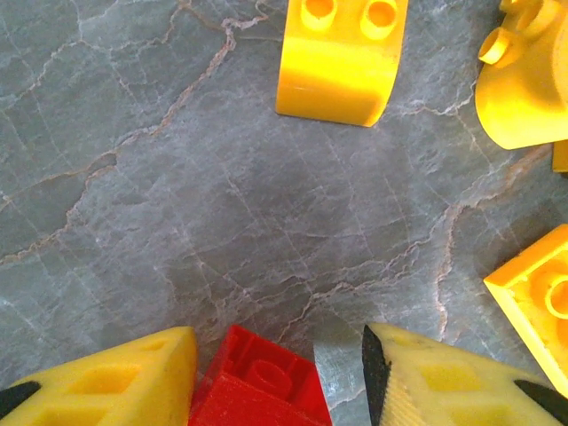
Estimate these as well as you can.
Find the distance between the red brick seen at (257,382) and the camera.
8.4 cm

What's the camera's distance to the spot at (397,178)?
11.4 cm

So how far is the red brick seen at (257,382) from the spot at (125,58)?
10.2 cm

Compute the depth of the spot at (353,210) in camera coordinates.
11.4 cm

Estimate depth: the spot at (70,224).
11.1 cm

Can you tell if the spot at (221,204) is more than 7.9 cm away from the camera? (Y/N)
Y

